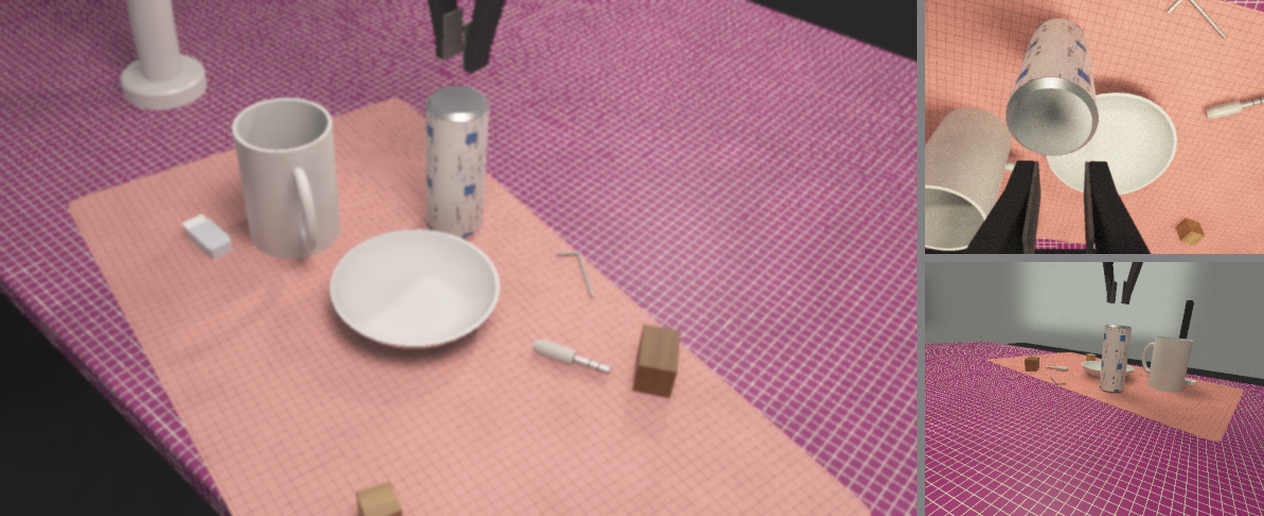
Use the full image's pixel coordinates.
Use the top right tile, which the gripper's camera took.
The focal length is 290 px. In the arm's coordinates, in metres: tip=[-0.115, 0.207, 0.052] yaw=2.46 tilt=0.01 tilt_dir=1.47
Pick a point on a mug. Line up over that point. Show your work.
Mug: pixel (958, 170)
Where the gripper would land: (1063, 128)
Gap right in the picture ≈ -0.087 m
Gap up in the picture ≈ -0.069 m
Picture right, in the arm's axes = (cos(yaw), sin(yaw)) = (cos(2.46), sin(2.46)) = (-0.777, 0.630)
Picture up, in the arm's axes = (-sin(yaw), cos(yaw)) = (-0.630, -0.777)
Move = gap right · picture right + gap up · picture up = -0.087 · (-0.777, 0.630) + (-0.069) · (-0.630, -0.777) = (0.111, -0.001) m
Target = tip + move = (-0.115, 0.207) + (0.111, -0.001) = (-0.004, 0.206) m
Length of the move = √(0.111² + (-0.001)²) = 0.111 m
Lined up already (within 0.02 m)? 0.111 ≥ 0.02, so no
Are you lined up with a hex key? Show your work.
Hex key: pixel (1199, 9)
Where the gripper would land: (1063, 128)
Gap right in the picture ≈ 0.116 m
Gap up in the picture ≈ 0.038 m
Picture right, in the arm's axes = (cos(yaw), sin(yaw)) = (cos(2.46), sin(2.46)) = (-0.777, 0.630)
Picture up, in the arm's axes = (-sin(yaw), cos(yaw)) = (-0.630, -0.777)
Move = gap right · picture right + gap up · picture up = 0.116 · (-0.777, 0.630) + 0.038 · (-0.630, -0.777) = (-0.114, 0.044) m
Target = tip + move = (-0.115, 0.207) + (-0.114, 0.044) = (-0.229, 0.251) m
Length of the move = √((-0.114)² + 0.044²) = 0.122 m
Lined up (within 0.02 m)? 0.122 ≥ 0.02, so no
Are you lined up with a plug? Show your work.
Plug: pixel (1233, 107)
Where the gripper would land: (1063, 128)
Gap right in the picture ≈ 0.171 m
Gap up in the picture ≈ -0.056 m, ignoring height (the point only appears above the landing spot because of the viewpoint)
Picture right, in the arm's axes = (cos(yaw), sin(yaw)) = (cos(2.46), sin(2.46)) = (-0.777, 0.630)
Picture up, in the arm's axes = (-sin(yaw), cos(yaw)) = (-0.630, -0.777)
Move = gap right · picture right + gap up · picture up = 0.171 · (-0.777, 0.630) + (-0.056) · (-0.630, -0.777) = (-0.098, 0.151) m
Target = tip + move = (-0.115, 0.207) + (-0.098, 0.151) = (-0.213, 0.358) m
Length of the move = √((-0.098)² + 0.151²) = 0.180 m
Lined up (within 0.02 m)? 0.180 ≥ 0.02, so no
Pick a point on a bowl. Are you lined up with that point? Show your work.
Bowl: pixel (1123, 144)
Where the gripper would land: (1063, 128)
Gap right in the picture ≈ 0.066 m
Gap up in the picture ≈ -0.110 m
Picture right, in the arm's axes = (cos(yaw), sin(yaw)) = (cos(2.46), sin(2.46)) = (-0.777, 0.630)
Picture up, in the arm's axes = (-sin(yaw), cos(yaw)) = (-0.630, -0.777)
Move = gap right · picture right + gap up · picture up = 0.066 · (-0.777, 0.630) + (-0.110) · (-0.630, -0.777) = (0.018, 0.127) m
Target = tip + move = (-0.115, 0.207) + (0.018, 0.127) = (-0.097, 0.334) m
Length of the move = √(0.018² + 0.127²) = 0.128 m
Lined up (within 0.02 m)? 0.128 ≥ 0.02, so no
